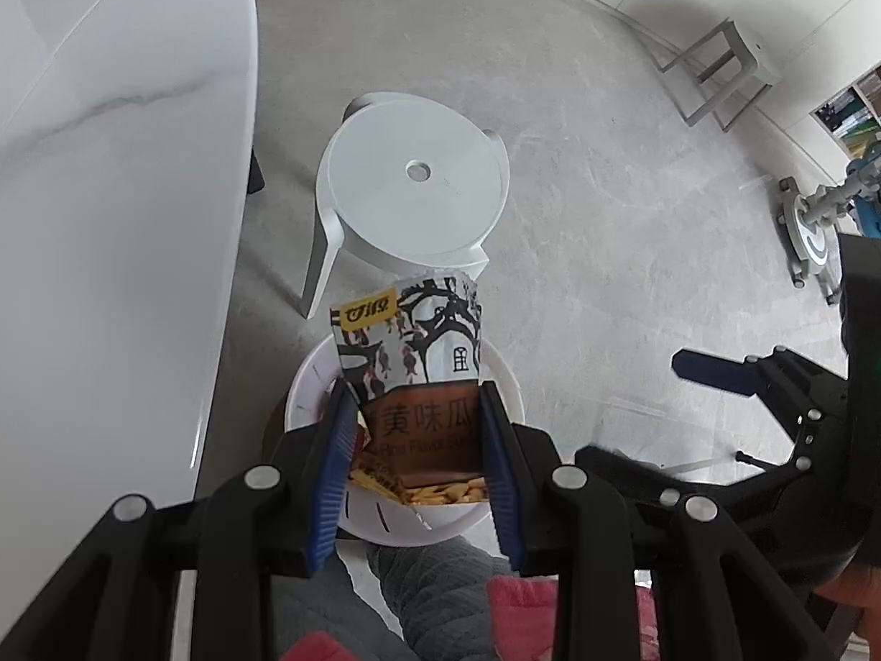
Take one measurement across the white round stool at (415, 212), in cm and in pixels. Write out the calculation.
True size ≈ 25.4 cm
Opposite edges: (316, 201), (495, 222)
Apparent size = √((495 − 316)² + (222 − 201)²) = 180 px
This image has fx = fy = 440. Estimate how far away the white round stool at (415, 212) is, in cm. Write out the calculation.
Distance from the camera = focal length × true size / apparent size = 440 × 25.4 / 180 = 62.1 cm
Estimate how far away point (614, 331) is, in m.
1.13
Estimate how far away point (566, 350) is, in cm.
107.8
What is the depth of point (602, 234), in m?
1.20
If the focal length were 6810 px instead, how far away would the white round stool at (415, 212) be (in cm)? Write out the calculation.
Distance from the camera = focal length × true size / apparent size = 6810 × 25.4 / 180 = 961.0 cm
